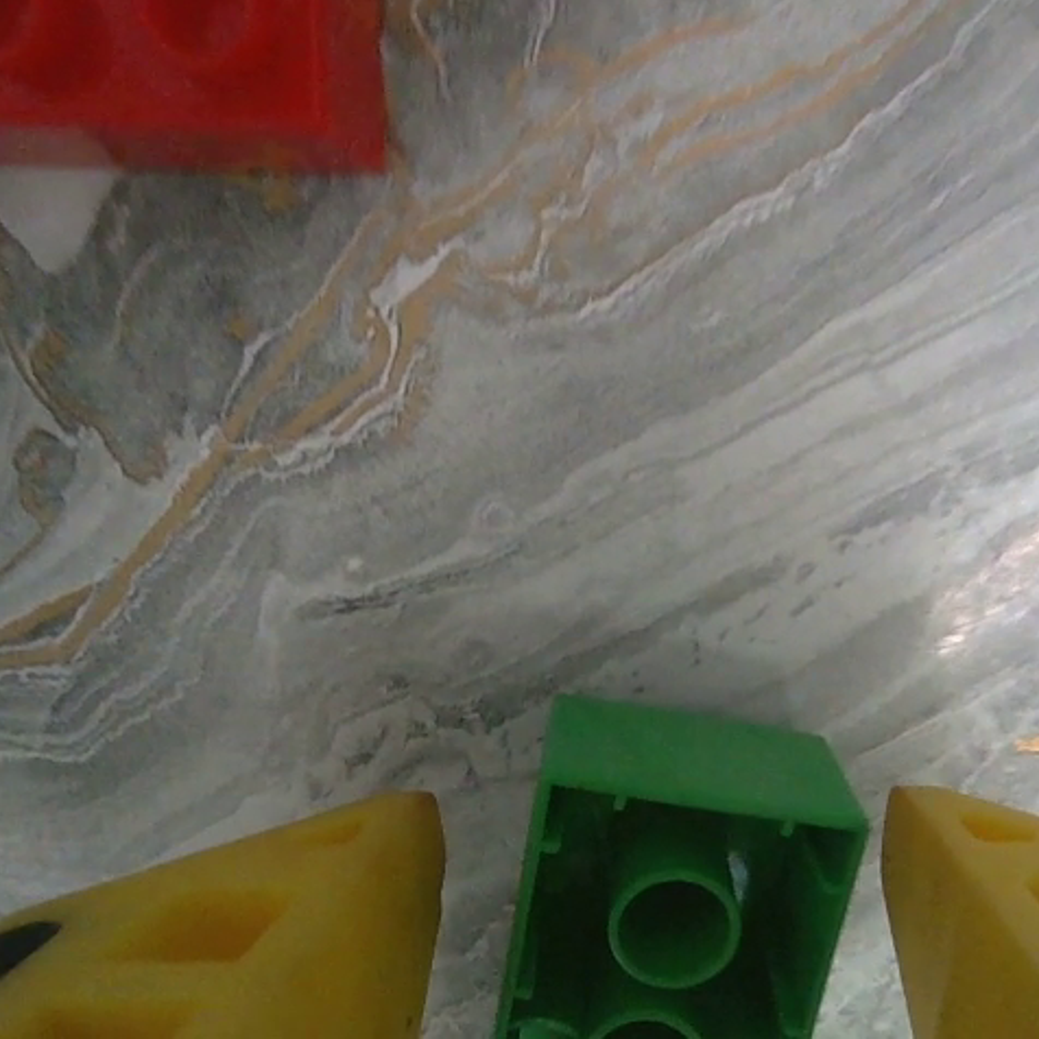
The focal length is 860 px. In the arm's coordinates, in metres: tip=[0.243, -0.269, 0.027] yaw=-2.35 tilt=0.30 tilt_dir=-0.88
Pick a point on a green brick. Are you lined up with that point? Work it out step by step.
Green brick: at (682, 867)
Spot straight below the gripper: (660, 838)
Offset right in the image ≈ 0.002 m
Offset up in the image ≈ 0.002 m
Image right, in the arm's axes = (cos(yaw), sin(yaw)) = (cos(-2.35), sin(-2.35)) = (-0.703, -0.711)
Image up, in the arm's axes = (-sin(yaw), cos(yaw)) = (0.711, -0.703)
Move = offset right × image right + offset up × image up = 0.002 × (-0.703, -0.711) + 0.002 × (0.711, -0.703) = (0.000, -0.003) m
Target = tip + move = (0.243, -0.269) + (0.000, -0.003) = (0.243, -0.272) m
Length of the move = √(0.000² + (-0.003)²) = 0.003 m
Lined up (within 0.02 m)? 0.003 < 0.02, so yes
